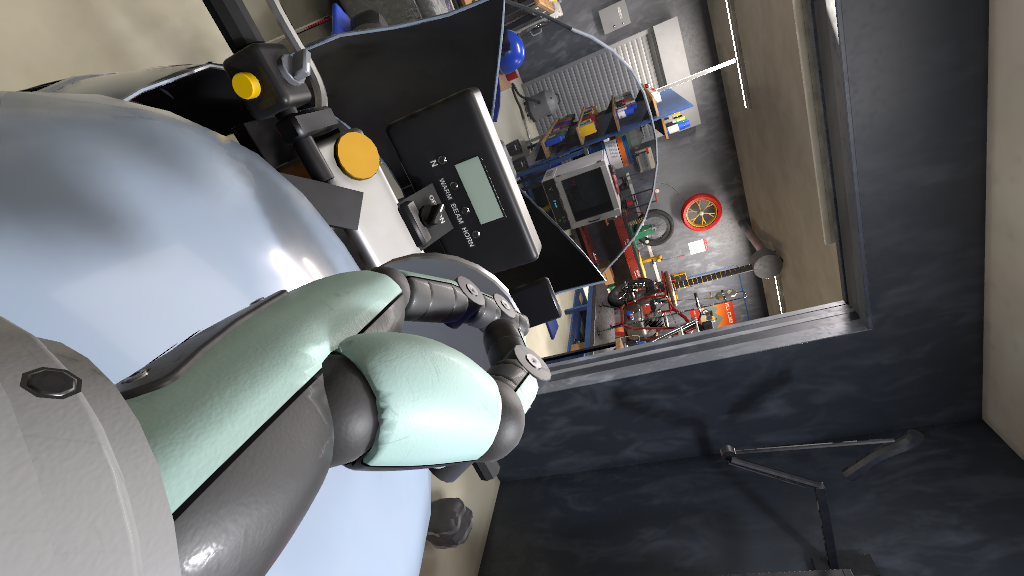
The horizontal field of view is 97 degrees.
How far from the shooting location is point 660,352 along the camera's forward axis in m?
2.331

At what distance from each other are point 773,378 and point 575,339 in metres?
2.921

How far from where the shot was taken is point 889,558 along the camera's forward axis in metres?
1.716

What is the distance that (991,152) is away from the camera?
1541 millimetres

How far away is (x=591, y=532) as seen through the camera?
227.9cm

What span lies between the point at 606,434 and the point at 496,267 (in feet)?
6.781

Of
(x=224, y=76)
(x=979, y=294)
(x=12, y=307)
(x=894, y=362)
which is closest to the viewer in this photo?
(x=12, y=307)

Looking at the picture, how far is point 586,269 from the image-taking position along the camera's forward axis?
28.19 inches

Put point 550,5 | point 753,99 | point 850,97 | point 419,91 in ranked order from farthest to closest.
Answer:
point 753,99
point 550,5
point 850,97
point 419,91

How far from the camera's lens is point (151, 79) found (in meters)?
0.470

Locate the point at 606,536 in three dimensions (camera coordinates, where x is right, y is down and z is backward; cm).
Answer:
(46.2, 121.5, -223.0)

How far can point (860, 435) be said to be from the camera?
2.178m

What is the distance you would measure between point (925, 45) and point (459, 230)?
176.5cm

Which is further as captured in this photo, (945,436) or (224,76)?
(945,436)

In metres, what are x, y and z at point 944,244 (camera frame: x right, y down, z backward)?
(1.634, -0.164, -1.722)

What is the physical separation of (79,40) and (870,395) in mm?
3143

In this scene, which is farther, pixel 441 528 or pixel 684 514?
pixel 684 514

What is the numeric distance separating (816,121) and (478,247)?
1849mm

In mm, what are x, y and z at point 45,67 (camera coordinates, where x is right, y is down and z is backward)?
(-1167, -552, -1141)

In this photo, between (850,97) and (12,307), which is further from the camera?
(850,97)

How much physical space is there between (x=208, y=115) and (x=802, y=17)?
196.8 cm

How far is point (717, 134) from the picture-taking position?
6640mm

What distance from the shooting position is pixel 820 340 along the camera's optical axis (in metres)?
1.993
